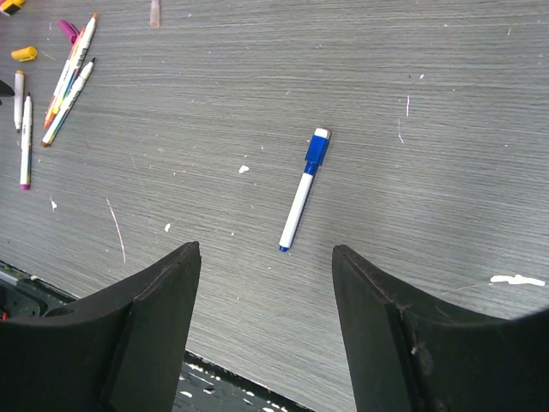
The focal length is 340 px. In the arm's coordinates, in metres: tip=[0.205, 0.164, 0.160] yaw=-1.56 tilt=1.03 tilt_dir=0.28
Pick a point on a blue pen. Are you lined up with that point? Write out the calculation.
Blue pen: pixel (304, 189)
Where the gripper would land if lowered vertically: (339, 246)
Error right in the picture ≈ -0.025 m
Error up in the picture ≈ 0.049 m
Picture right, in the arm's axes = (cos(yaw), sin(yaw)) = (cos(-1.56), sin(-1.56)) = (0.011, -1.000)
Picture up, in the arm's axes = (-sin(yaw), cos(yaw)) = (1.000, 0.011)
Move = error right · picture right + error up · picture up = -0.025 · (0.011, -1.000) + 0.049 · (1.000, 0.011) = (0.049, 0.026) m
New position = tip + move = (0.205, 0.164) + (0.049, 0.026) = (0.254, 0.190) m
Distance to move = √(0.049² + 0.026²) = 0.055 m
Lined up (within 0.02 m)? 0.055 ≥ 0.02, so no
